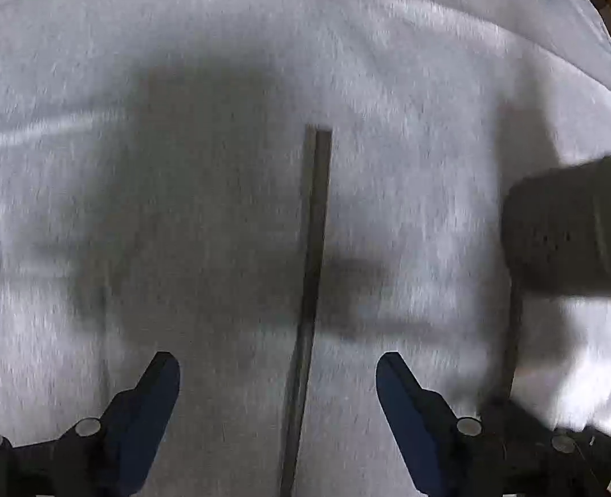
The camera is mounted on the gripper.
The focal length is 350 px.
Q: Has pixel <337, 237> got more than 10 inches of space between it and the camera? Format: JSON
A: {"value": false}
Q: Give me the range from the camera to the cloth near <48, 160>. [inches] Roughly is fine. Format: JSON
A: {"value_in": 5}
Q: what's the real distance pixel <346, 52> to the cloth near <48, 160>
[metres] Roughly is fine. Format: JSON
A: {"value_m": 0.14}
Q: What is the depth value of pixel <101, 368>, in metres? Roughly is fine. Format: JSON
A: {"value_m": 0.12}
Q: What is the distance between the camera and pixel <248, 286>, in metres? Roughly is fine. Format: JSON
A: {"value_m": 0.13}
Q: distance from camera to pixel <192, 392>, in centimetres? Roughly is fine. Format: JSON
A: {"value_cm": 13}
